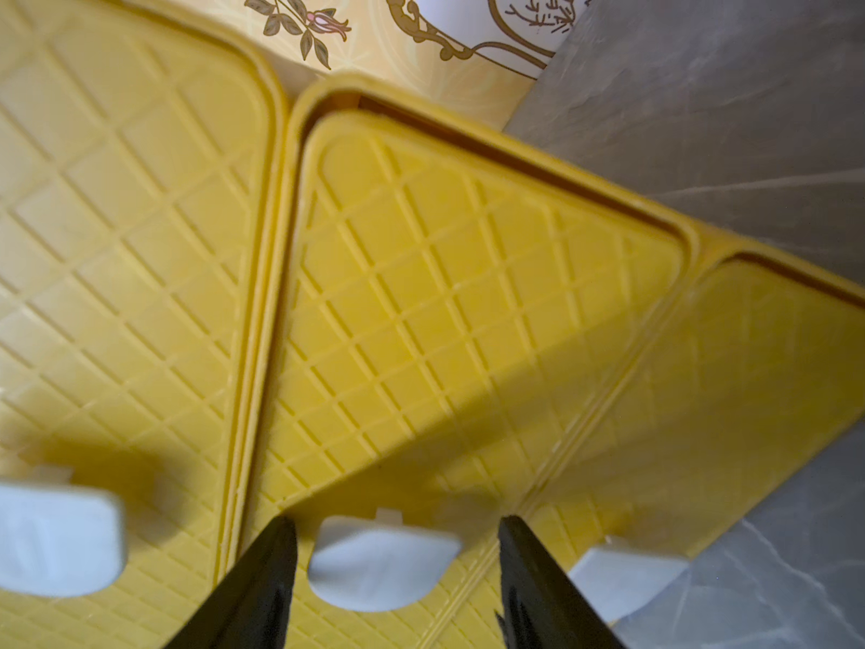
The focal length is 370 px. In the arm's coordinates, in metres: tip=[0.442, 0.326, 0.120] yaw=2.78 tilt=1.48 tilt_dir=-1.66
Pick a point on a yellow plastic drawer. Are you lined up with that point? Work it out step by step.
Yellow plastic drawer: pixel (70, 133)
Where the gripper would land if lowered vertically: (391, 534)
Error right in the image ≈ 0.065 m (as if seen from straight overhead; perspective puts the point's pixel left of the landing spot)
Error up in the image ≈ 0.019 m
Image right, in the arm's axes = (cos(yaw), sin(yaw)) = (cos(2.78), sin(2.78)) = (-0.935, 0.354)
Image up, in the arm's axes = (-sin(yaw), cos(yaw)) = (-0.354, -0.935)
Move = error right × image right + error up × image up = 0.065 × (-0.935, 0.354) + 0.019 × (-0.354, -0.935) = (-0.068, 0.005) m
Target = tip + move = (0.442, 0.326) + (-0.068, 0.005) = (0.374, 0.331) m
Distance to move = √((-0.068)² + 0.005²) = 0.068 m
Lined up (within 0.02 m)? 0.068 ≥ 0.02, so no
